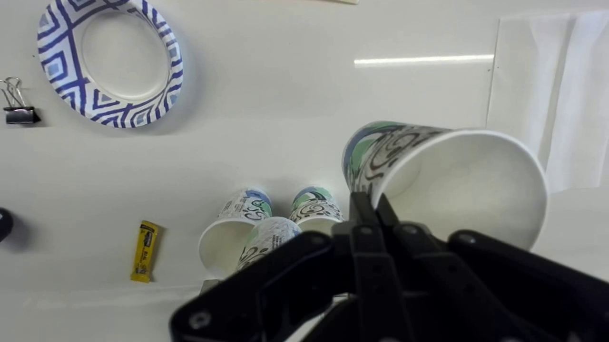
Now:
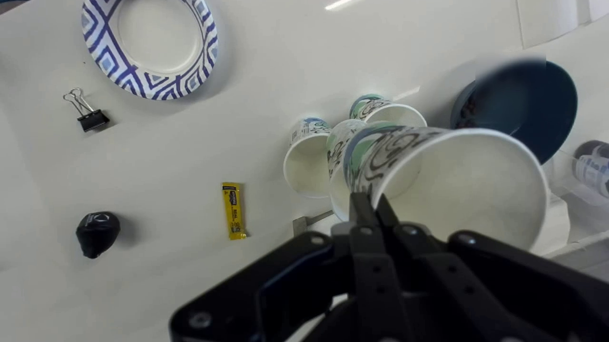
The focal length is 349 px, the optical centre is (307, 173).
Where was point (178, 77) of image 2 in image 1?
[129, 105]
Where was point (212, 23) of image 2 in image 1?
[180, 71]
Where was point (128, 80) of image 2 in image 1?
[72, 92]
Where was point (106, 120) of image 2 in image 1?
[36, 120]
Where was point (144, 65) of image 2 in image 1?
[97, 82]
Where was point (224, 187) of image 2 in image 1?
[143, 226]
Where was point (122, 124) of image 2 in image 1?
[54, 128]
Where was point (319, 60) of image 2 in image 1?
[280, 139]
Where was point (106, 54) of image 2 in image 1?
[57, 59]
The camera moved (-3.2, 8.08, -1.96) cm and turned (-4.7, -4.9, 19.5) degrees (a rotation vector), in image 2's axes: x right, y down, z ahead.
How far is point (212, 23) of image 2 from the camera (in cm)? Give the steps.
In image 1: (180, 71)
Lens distortion: small
Without the rotation = (180, 71) rotated by (4.7, 4.9, -19.5) degrees = (179, 87)
Parallax in y = 87 − 23 = 64 px
Pixels from centre = 87 − 173 = -86 px
Depth = (focal length × move down − pixels from centre × move ahead) ÷ parallax = (349 × 8.08 − (-86) × (-1.96)) ÷ 64 = (2819.92 − 168.56) ÷ 64 = 2651.36 ÷ 64 = 41.4 cm
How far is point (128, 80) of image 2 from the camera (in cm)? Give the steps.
In image 1: (72, 92)
Lens distortion: small
Without the rotation = (72, 92) rotated by (4.7, 4.9, -19.5) degrees = (93, 143)
Parallax in y = 143 − 80 = 63 px
Pixels from centre = 143 − 173 = -30 px
Depth = (focal length × move down − pixels from centre × move ahead) ÷ parallax = (349 × 8.08 − (-30) × (-1.96)) ÷ 63 = (2819.92 − 58.8) ÷ 63 = 2761.12 ÷ 63 = 43.8 cm
